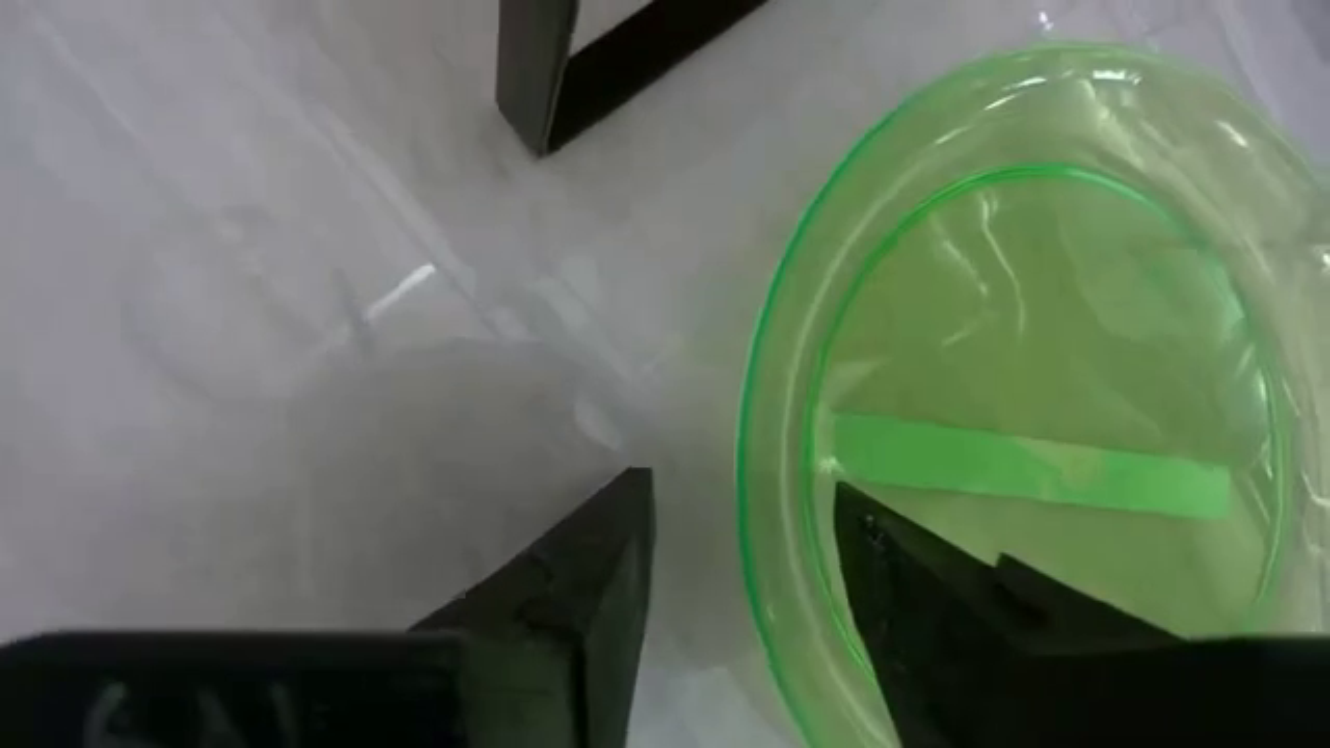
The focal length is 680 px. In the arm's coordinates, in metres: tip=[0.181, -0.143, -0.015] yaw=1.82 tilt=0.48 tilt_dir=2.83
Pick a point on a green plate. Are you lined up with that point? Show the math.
Green plate: at (1019, 375)
Where the gripper would land: (732, 491)
Error right in the image ≈ 0.053 m
Error up in the image ≈ 0.019 m
Image right, in the arm's axes = (cos(yaw), sin(yaw)) = (cos(1.82), sin(1.82)) = (-0.247, 0.969)
Image up, in the arm's axes = (-sin(yaw), cos(yaw)) = (-0.969, -0.247)
Move = error right × image right + error up × image up = 0.053 × (-0.247, 0.969) + 0.019 × (-0.969, -0.247) = (-0.032, 0.047) m
Goal = tip + move = (0.181, -0.143) + (-0.032, 0.047) = (0.149, -0.096) m
Length of the move = √((-0.032)² + 0.047²) = 0.057 m
Lined up (within 0.02 m)? 0.057 ≥ 0.02, so no
